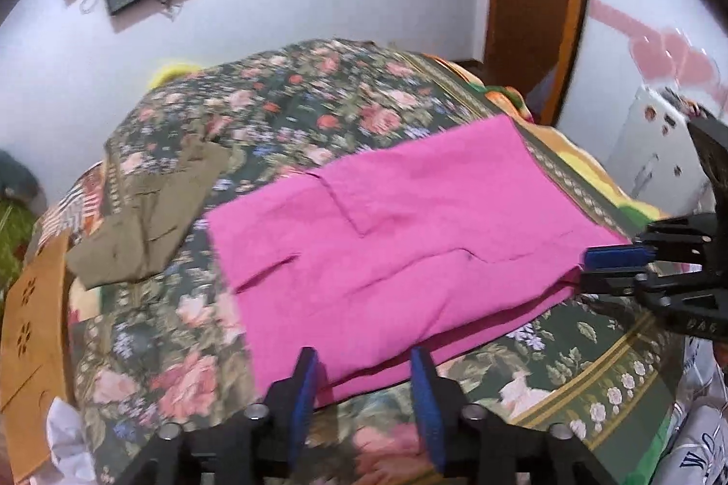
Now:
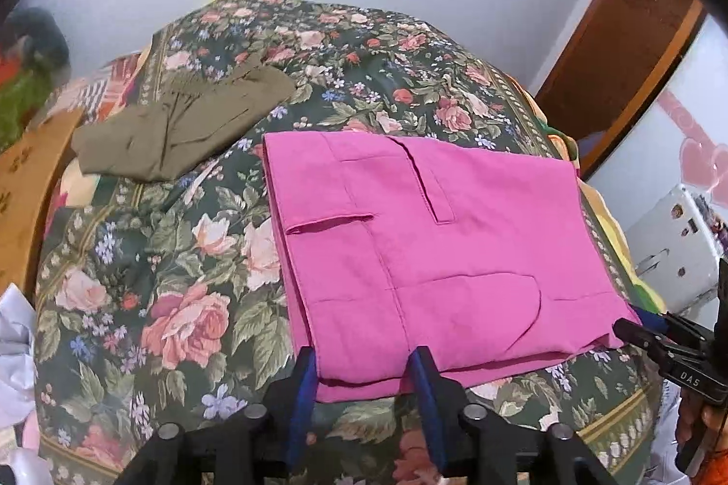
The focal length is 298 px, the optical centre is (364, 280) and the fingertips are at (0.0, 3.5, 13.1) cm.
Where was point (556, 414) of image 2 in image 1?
[522, 379]
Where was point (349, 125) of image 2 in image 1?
[280, 173]
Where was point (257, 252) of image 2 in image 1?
[228, 313]
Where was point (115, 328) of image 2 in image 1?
[146, 407]
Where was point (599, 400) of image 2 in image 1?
[585, 347]
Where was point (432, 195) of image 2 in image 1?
[352, 211]
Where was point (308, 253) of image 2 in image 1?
[251, 306]
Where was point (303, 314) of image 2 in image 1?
[255, 357]
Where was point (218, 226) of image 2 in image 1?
[196, 301]
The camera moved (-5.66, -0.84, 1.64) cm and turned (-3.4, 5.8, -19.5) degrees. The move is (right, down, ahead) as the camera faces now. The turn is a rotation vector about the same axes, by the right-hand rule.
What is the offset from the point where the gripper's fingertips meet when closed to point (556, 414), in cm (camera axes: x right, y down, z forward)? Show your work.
Same point in image 1: (522, 379)
Lens distortion: too large to triangulate
Depth ≈ 12.5 cm
Right of the camera ≈ 10.4 cm
Down from the camera ≈ 7.3 cm
From the fingertips = (right, down, depth) - fingertips = (10.4, 7.3, 12.5) - (0.0, 3.5, 13.1) = (10.4, 3.8, -0.6) cm
Between the fingers? no
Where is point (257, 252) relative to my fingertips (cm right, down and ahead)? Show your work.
Same point in image 1: (228, 313)
Lens distortion: too large to triangulate
Depth ≈ 17.8 cm
Right of the camera ≈ -6.7 cm
Down from the camera ≈ -1.7 cm
From the fingertips = (right, down, depth) - fingertips = (-6.7, -1.7, 17.8) - (0.0, 3.5, 13.1) = (-6.7, -5.2, 4.7) cm
Between the fingers? no
